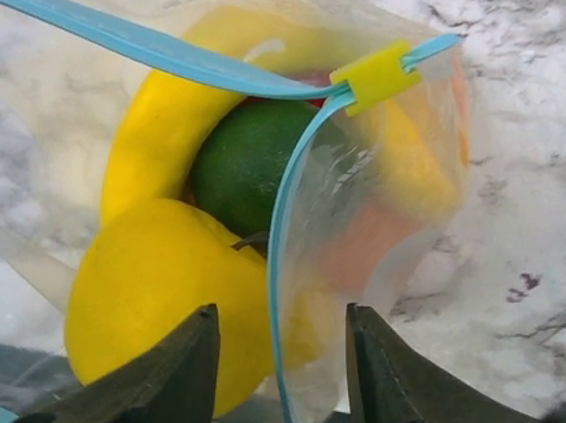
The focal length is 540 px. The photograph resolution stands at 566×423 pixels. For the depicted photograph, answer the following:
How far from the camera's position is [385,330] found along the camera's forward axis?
0.118 metres

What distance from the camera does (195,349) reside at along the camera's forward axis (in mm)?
119

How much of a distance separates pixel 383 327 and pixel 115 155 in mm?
135

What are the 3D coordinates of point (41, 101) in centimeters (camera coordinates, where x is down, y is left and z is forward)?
(-8.6, 18.9, 43.7)

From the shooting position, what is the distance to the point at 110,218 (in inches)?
8.44

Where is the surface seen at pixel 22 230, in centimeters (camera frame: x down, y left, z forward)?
(1.6, 21.1, 44.5)

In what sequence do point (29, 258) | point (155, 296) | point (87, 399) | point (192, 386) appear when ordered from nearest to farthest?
point (87, 399) < point (192, 386) < point (155, 296) < point (29, 258)

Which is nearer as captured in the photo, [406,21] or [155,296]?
[155,296]

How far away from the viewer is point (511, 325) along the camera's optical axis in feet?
0.944

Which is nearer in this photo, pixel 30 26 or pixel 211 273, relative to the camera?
pixel 211 273

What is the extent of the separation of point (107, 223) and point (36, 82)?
288 millimetres

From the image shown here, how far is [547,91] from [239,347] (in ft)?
0.715

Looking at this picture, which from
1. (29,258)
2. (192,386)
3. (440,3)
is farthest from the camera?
(29,258)

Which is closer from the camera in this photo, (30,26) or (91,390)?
(91,390)

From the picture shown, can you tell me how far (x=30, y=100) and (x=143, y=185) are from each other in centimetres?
28.4

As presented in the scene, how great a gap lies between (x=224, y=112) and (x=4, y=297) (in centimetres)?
33.8

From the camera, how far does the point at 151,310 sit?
0.177m

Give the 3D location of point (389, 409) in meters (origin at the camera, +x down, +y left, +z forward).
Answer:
(0.033, -0.018, 0.087)

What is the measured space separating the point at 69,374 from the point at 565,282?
364 mm

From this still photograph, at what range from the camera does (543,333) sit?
0.281 metres

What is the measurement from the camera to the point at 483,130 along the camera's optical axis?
0.977 ft

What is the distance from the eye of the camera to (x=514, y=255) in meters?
0.289

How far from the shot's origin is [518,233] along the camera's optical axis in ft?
0.946
